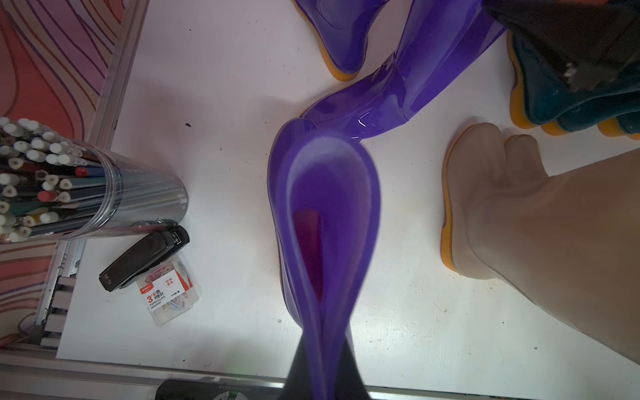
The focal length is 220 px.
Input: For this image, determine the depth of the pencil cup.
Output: Somewhere near 159 millimeters.
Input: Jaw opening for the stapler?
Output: About 35 millimeters.
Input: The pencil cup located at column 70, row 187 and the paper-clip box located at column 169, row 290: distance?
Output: Roughly 191 millimeters in a straight line.
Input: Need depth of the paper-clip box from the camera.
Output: It's roughly 301 millimeters from the lens.
